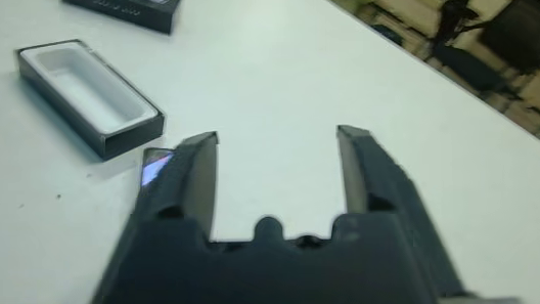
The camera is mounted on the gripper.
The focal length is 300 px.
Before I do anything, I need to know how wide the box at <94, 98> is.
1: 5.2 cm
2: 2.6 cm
1
